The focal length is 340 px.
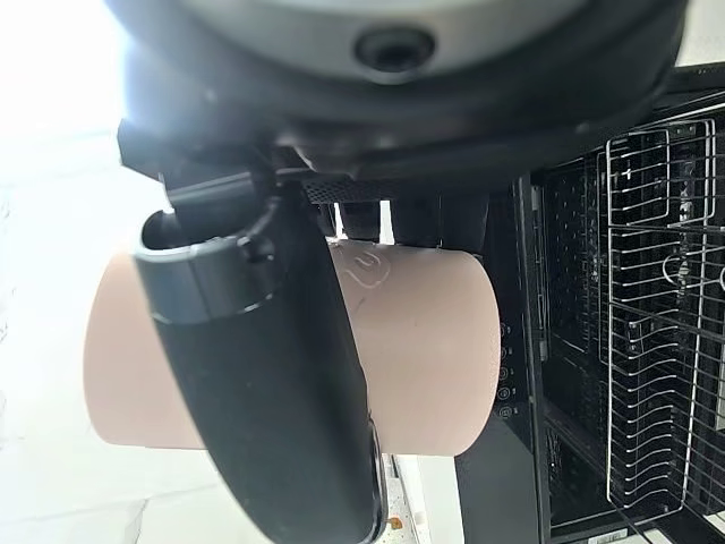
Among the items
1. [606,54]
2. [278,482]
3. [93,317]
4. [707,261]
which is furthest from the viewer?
[707,261]

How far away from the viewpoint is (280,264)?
57mm

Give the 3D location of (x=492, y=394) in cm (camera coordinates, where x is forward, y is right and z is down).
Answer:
(10.4, 4.0, 3.4)

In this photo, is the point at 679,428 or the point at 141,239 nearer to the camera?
the point at 141,239

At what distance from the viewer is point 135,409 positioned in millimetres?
97

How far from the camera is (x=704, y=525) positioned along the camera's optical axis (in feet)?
1.27

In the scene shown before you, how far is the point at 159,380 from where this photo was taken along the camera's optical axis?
9.7 centimetres

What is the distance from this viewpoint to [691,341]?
39.5 cm

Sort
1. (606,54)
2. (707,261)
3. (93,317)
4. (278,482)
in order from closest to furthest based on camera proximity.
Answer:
(606,54) < (278,482) < (93,317) < (707,261)

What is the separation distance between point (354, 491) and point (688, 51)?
0.50m

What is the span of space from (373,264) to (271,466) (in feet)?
0.20

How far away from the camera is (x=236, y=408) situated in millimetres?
62

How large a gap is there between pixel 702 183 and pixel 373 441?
47.0cm

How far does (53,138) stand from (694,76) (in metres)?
1.20

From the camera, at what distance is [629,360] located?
39.7 centimetres

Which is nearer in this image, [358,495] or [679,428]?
[358,495]

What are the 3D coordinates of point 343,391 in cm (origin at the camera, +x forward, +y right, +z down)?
(7.2, -0.4, 2.2)

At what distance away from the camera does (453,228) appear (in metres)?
0.12

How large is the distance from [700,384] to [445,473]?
33.1 centimetres

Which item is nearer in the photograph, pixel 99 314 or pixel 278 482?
pixel 278 482

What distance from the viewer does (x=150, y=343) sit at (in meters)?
0.10

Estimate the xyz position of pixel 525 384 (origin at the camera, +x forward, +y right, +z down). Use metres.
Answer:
(0.389, 0.186, 0.114)

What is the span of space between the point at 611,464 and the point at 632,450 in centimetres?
3.1
